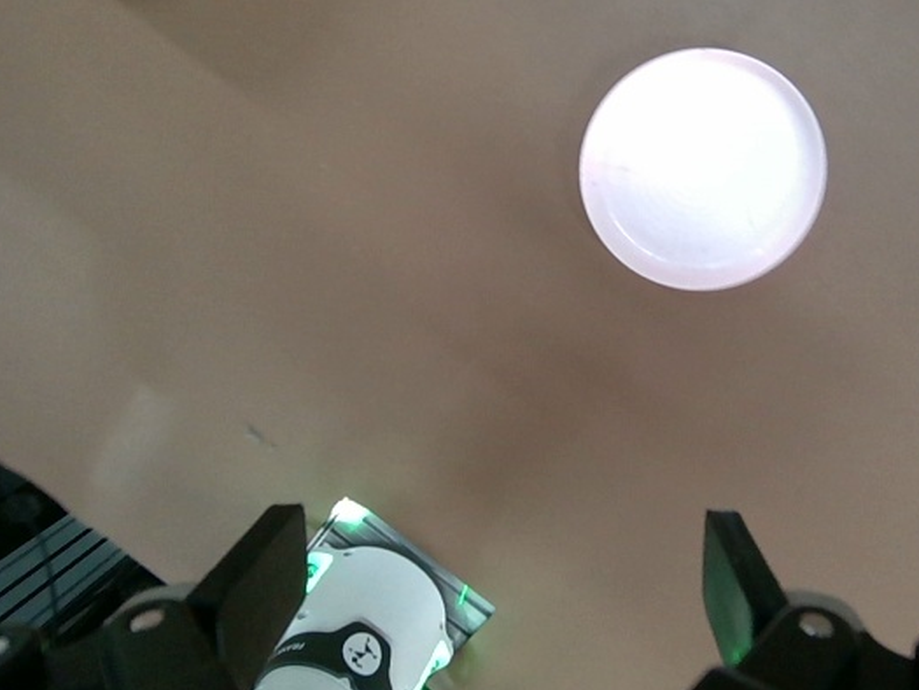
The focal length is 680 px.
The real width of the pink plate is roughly 18.8 centimeters.
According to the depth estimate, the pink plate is 53.4 centimeters from the camera.
